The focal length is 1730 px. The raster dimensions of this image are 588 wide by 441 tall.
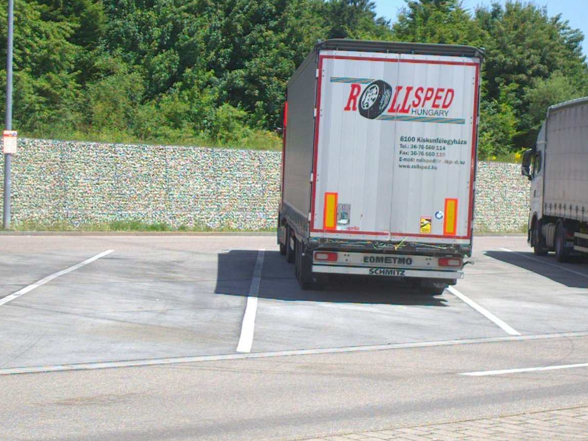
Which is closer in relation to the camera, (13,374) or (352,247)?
(13,374)

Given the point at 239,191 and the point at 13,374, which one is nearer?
the point at 13,374

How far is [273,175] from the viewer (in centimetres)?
5604

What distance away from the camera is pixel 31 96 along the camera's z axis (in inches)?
2044

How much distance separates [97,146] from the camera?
5100 cm

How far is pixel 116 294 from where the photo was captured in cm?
2625

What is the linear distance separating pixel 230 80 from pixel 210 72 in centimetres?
162

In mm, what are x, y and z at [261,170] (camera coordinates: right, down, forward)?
(-1034, -1599, 55714)

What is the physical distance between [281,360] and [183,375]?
2.24m

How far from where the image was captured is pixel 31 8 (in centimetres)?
5260

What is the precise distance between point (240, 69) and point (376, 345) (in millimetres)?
40218

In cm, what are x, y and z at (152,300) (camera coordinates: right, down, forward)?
(-208, 117, 2548)

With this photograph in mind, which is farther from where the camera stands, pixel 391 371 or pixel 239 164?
pixel 239 164

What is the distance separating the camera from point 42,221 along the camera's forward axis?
49.0 metres

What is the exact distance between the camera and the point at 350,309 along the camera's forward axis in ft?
83.3

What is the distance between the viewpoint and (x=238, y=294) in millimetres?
27421

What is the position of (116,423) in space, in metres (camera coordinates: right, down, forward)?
(-1.25, 1.42, 12.19)

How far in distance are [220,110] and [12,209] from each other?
1119 centimetres

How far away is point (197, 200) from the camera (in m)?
53.5

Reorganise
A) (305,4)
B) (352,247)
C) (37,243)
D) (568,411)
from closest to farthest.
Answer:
1. (568,411)
2. (352,247)
3. (37,243)
4. (305,4)

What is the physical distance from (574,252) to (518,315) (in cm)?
1777

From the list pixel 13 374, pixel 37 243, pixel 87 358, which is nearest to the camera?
pixel 13 374

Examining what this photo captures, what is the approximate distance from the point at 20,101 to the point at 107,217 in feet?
14.8
